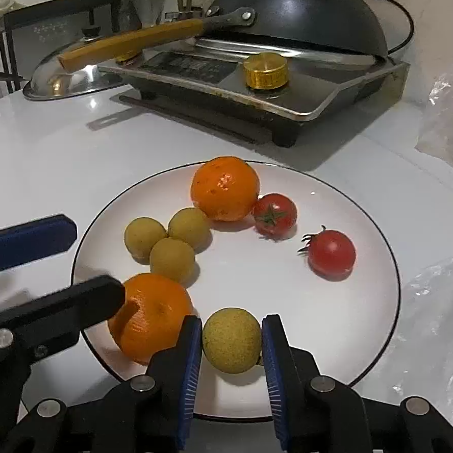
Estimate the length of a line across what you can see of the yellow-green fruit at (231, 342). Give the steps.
True size ≈ 2.6 cm
Opposite edges: (231, 307), (231, 375)
Size in pixels = 375 - 307 = 68 px
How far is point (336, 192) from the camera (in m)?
0.203
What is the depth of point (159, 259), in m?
0.160
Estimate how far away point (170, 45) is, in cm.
34.6
